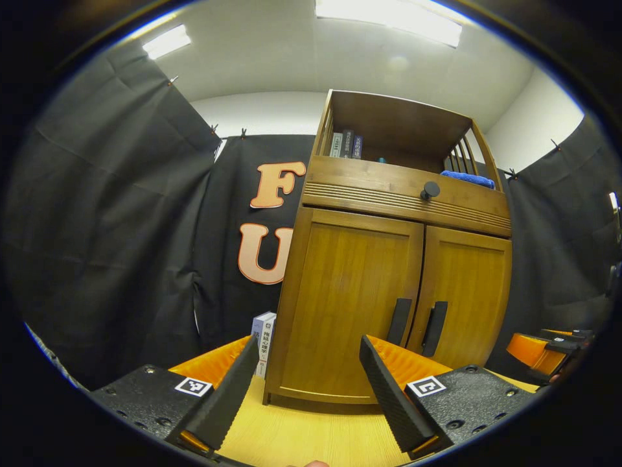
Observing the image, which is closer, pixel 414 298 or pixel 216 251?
pixel 414 298

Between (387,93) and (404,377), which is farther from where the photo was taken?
(387,93)

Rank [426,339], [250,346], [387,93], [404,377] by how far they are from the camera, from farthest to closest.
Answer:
[387,93] > [426,339] > [250,346] > [404,377]

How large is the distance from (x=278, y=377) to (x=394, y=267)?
0.390m

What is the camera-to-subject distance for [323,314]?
1.284 ft

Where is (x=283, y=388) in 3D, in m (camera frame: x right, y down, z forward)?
(-0.066, 0.417, 0.358)

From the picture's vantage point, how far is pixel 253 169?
1088 mm

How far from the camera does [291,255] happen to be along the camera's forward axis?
42.4cm

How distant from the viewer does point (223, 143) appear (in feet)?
3.963

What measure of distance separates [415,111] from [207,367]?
0.944m

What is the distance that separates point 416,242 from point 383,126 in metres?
0.650

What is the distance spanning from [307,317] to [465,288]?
0.346 metres

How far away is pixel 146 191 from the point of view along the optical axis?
2.188 ft

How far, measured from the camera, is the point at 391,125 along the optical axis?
2.386 ft

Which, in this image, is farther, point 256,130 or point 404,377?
point 256,130

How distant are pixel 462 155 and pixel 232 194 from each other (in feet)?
3.776

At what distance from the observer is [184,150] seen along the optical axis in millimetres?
882

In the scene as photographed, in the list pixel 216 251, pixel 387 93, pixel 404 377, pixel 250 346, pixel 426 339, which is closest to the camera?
pixel 404 377

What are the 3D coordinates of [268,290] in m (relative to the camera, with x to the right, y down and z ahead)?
(-0.205, 0.314, 0.953)

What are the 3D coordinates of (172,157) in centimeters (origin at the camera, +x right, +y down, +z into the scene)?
(-69.0, -43.4, 79.9)

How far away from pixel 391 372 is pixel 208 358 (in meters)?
0.108

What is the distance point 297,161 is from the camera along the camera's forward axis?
105.2 centimetres

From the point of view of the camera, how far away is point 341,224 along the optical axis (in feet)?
1.407
